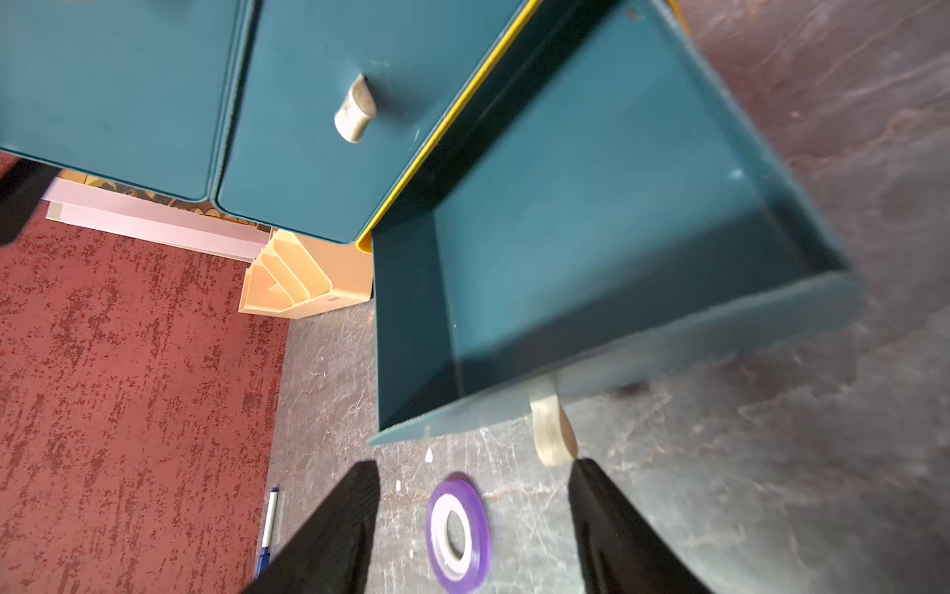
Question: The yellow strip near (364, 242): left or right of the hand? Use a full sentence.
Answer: With the gripper as reference, the yellow strip near (364, 242) sits to the left.

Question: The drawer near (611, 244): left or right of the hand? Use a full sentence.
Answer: With the gripper as reference, the drawer near (611, 244) sits to the right.

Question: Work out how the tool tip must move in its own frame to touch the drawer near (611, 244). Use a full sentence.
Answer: It's 6.6 cm right, 3.6 cm up and 8.6 cm forward in the gripper's frame.

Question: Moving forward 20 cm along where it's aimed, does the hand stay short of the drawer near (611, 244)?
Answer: no

